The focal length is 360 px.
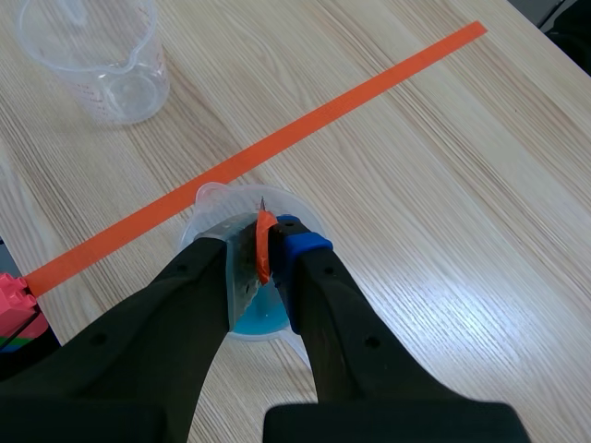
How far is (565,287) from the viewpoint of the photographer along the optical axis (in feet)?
1.077

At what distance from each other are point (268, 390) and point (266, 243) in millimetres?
192

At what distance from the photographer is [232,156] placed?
0.328 m

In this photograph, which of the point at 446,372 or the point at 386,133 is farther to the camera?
the point at 386,133

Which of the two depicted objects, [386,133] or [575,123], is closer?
[386,133]

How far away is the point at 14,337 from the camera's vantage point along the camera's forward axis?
259 millimetres

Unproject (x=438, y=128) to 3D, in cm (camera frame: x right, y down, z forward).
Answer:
(14.0, -9.3, 36.8)

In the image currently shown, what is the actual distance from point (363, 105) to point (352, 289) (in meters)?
0.318

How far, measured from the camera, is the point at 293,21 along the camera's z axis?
1.283 ft

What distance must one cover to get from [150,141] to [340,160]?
17.4cm

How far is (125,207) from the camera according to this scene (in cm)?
30.0

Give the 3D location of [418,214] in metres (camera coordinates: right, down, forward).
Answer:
(0.109, -0.004, 0.333)

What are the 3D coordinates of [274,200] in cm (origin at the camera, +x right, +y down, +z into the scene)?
(-2.3, -1.6, 31.8)

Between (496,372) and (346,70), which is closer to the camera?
(496,372)

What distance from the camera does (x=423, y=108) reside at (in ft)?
1.228

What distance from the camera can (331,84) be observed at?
0.370 m

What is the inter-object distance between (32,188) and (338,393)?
1.079ft

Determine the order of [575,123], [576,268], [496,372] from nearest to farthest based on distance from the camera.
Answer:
[496,372] → [576,268] → [575,123]

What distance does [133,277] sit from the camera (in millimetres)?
283

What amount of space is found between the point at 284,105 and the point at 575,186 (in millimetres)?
309

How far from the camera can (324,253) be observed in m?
0.098

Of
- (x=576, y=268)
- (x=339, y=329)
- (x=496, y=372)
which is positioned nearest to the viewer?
(x=339, y=329)

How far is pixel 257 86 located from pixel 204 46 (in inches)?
2.79
